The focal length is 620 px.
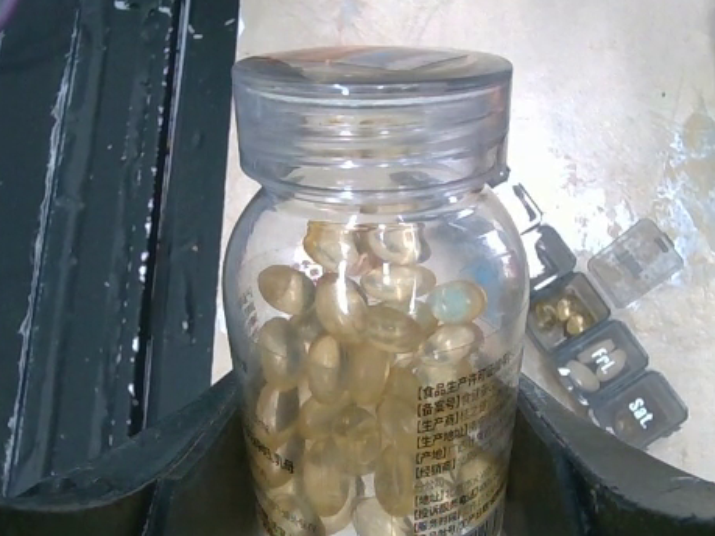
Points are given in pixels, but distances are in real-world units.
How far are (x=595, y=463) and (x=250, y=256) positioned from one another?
0.057 meters

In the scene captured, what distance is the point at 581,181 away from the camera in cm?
32.8

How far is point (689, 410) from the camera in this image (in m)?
0.285

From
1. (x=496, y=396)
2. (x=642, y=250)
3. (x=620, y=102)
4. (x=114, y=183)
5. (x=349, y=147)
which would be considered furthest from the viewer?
(x=114, y=183)

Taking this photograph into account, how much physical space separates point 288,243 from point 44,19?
1.308 feet

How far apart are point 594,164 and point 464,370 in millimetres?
276

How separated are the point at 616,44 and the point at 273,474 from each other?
34.1 centimetres

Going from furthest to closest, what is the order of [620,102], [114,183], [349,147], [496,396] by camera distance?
1. [114,183]
2. [620,102]
3. [496,396]
4. [349,147]

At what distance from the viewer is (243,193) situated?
0.354 metres

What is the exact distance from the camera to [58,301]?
343 mm

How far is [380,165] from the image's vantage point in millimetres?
77

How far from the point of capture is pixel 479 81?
0.255 ft

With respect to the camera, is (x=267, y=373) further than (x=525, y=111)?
No

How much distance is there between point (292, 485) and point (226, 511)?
0.014 meters

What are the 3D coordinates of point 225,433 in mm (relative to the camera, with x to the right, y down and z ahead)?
(-22, 28, 102)

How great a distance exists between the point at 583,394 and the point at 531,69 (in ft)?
0.621

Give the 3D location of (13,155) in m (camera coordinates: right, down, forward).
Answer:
(-0.203, -0.066, 0.374)

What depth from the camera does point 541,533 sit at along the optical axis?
9.0cm

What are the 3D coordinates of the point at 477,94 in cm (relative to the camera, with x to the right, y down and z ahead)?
(1.5, -2.2, 7.7)

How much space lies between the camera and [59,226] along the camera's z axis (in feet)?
1.171

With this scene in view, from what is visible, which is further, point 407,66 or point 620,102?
point 620,102

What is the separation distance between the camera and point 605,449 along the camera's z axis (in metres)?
0.087

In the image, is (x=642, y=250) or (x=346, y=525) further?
(x=642, y=250)
